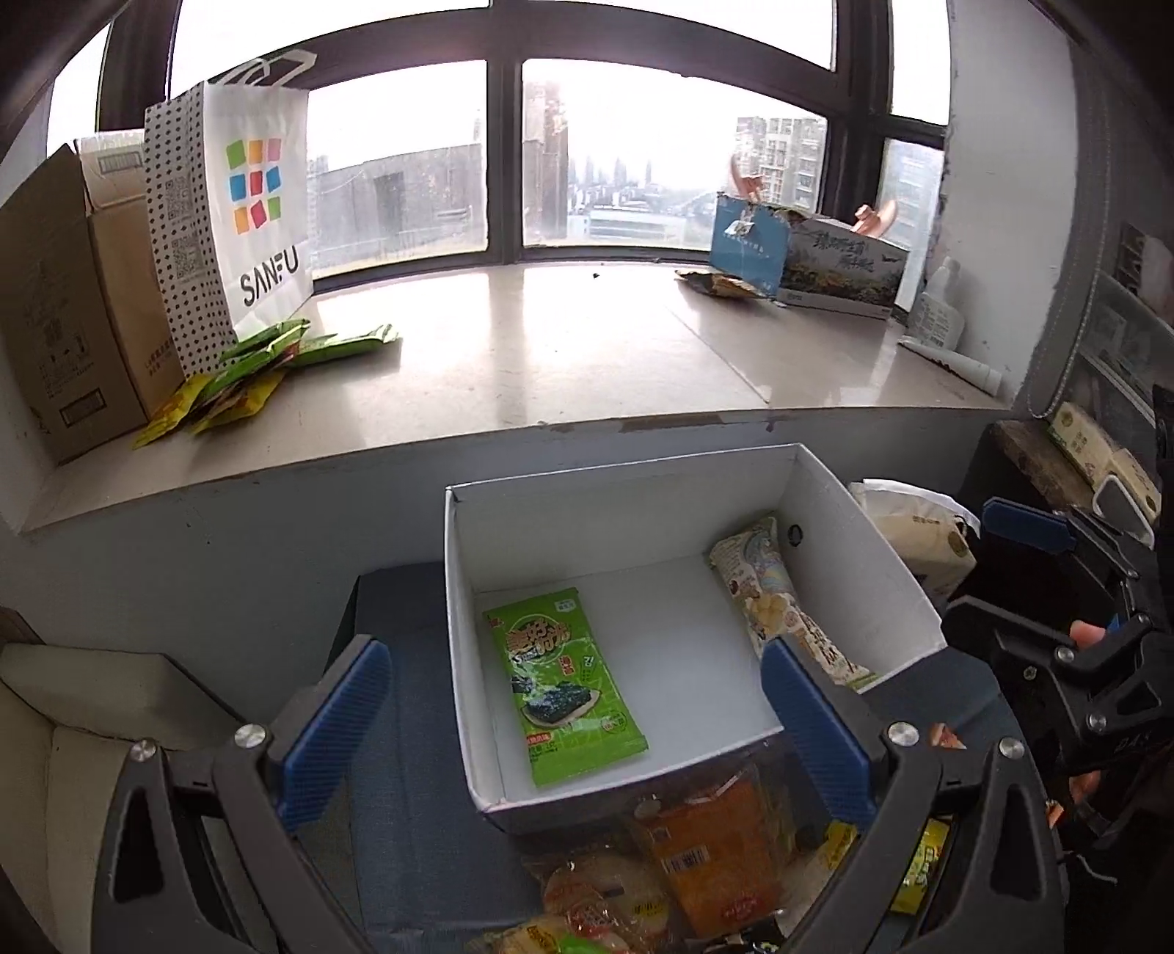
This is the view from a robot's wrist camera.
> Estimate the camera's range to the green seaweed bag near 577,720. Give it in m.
It's roughly 0.285 m from the lens.
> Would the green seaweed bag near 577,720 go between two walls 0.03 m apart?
No
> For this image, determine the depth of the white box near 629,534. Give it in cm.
I'd say 36.5 cm.
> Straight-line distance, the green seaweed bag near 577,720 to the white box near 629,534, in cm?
Roughly 15.3 cm in a straight line.
